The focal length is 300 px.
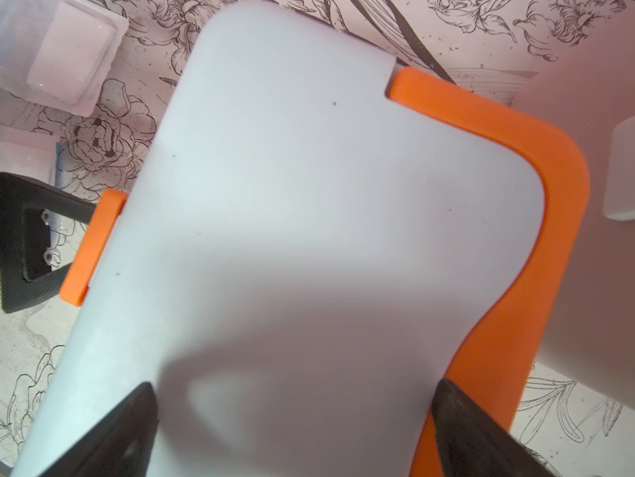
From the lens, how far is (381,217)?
105 mm

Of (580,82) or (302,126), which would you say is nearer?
(302,126)

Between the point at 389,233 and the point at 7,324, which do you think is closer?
the point at 389,233

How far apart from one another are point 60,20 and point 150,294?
29.6 centimetres

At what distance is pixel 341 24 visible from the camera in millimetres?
265

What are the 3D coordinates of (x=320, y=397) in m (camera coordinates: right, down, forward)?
(0.000, 0.049, 0.101)

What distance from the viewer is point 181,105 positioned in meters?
0.099

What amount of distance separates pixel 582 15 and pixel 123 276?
40.7cm

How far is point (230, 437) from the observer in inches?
3.83

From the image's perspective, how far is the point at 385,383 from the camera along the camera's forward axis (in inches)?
4.08

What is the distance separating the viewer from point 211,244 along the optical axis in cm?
9.8

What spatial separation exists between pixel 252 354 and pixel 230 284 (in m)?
0.023

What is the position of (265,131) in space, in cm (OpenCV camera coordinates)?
(-1.8, -3.4, 10.0)

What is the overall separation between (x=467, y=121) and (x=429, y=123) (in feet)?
0.043

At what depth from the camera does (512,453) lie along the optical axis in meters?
0.069

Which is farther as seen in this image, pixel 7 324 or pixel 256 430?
pixel 7 324

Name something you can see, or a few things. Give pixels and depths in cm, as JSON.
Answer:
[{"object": "lid", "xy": [312, 200], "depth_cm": 10.1}, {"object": "orange handle", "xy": [565, 188], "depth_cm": 11.2}]

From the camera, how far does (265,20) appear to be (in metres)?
0.101
